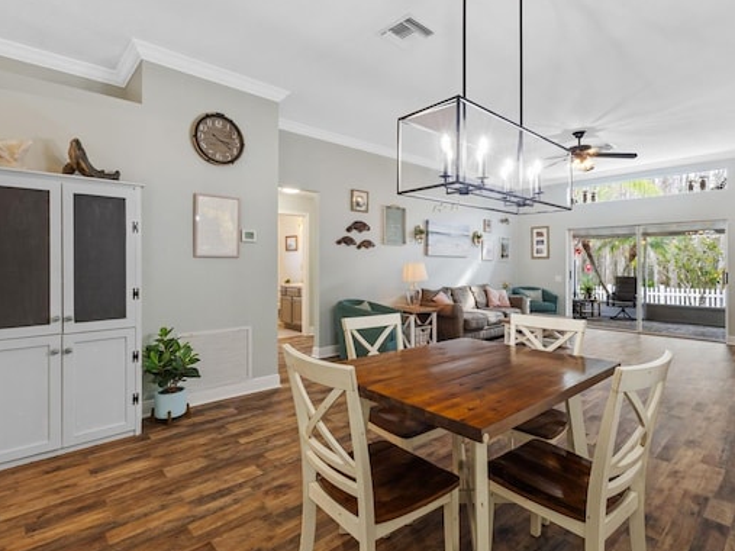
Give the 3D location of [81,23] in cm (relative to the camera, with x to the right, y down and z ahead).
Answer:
(-203, -179, 277)

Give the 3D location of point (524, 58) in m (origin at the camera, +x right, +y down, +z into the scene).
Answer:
(1.30, -1.80, 3.25)

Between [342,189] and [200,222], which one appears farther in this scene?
[342,189]

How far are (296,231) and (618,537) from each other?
7.20m

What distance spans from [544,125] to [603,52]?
1.68 metres

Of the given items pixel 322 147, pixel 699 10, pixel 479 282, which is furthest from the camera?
pixel 479 282

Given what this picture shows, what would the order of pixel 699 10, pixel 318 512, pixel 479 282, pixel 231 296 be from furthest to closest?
pixel 479 282 > pixel 231 296 > pixel 699 10 > pixel 318 512

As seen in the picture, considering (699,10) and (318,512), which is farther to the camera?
(699,10)

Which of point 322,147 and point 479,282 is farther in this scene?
point 479,282

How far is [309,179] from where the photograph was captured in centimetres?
502

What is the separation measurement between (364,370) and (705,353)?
6.03 m

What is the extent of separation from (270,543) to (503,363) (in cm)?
144

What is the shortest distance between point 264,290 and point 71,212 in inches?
67.2

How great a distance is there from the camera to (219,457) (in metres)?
2.65

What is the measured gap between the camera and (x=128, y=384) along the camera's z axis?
2.94m

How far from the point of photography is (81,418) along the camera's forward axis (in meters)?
2.74

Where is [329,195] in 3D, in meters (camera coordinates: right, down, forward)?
(-0.50, -1.08, 5.26)

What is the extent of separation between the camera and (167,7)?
8.63 feet

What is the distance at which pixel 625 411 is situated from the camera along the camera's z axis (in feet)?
11.5

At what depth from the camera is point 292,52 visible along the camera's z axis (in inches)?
126

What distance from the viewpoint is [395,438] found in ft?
6.40

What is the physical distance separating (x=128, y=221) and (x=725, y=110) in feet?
20.2

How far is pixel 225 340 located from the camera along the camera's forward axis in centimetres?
366
